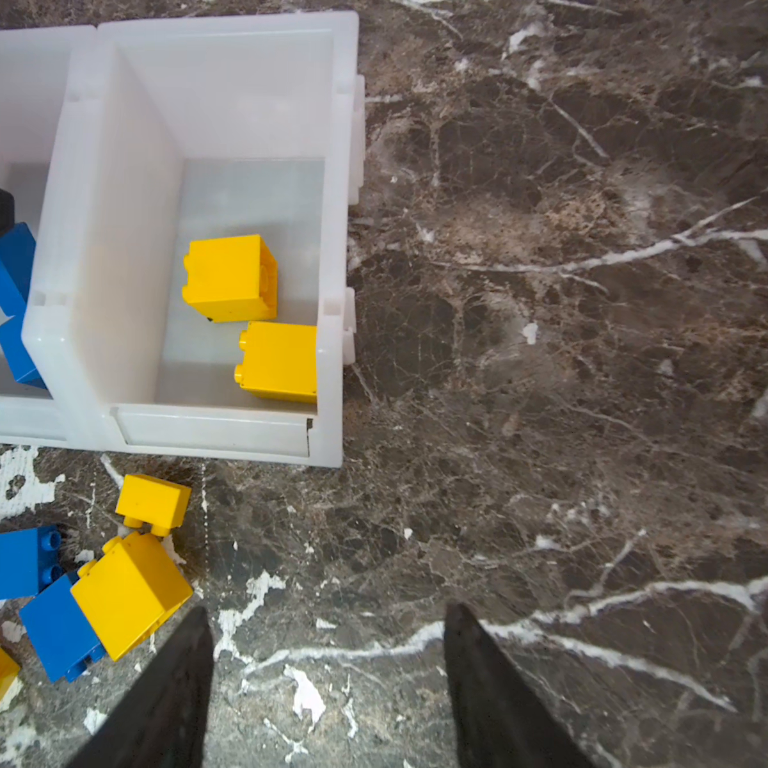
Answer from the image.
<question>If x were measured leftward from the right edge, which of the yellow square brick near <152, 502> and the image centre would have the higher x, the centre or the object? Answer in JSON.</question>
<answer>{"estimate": "the object"}</answer>
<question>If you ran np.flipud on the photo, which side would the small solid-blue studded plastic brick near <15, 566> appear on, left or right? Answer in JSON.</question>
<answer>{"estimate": "left"}</answer>
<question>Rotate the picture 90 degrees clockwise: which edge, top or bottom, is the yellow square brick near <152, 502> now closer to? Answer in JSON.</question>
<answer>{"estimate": "top"}</answer>
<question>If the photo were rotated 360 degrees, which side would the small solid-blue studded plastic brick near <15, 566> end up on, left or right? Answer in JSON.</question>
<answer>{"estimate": "left"}</answer>
